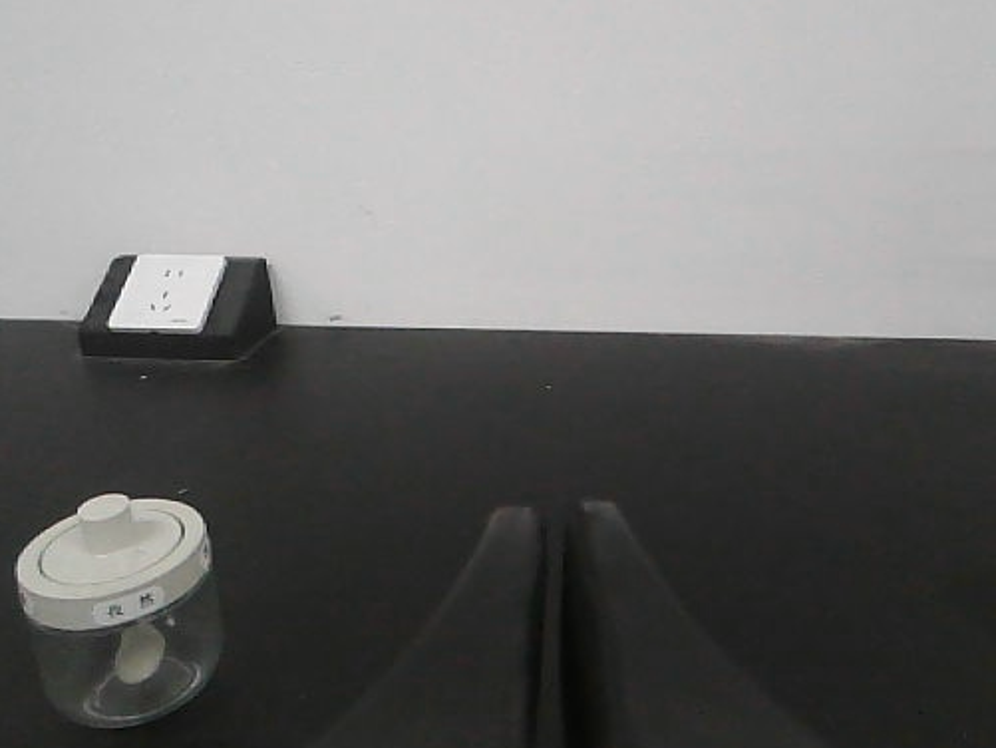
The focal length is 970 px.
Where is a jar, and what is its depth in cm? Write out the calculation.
Pixel: (118, 609)
Edges: (96, 496), (153, 722)
Size in pixels = √((153 − 96)² + (722 − 496)²) = 233 px
Physical size ≈ 10.7 cm
Depth = focal length × physical size / size in pixels = 970 × 10.7 / 233 = 44.5 cm
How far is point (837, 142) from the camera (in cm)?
83.8
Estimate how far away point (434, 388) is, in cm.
80.1
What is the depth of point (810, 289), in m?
0.89
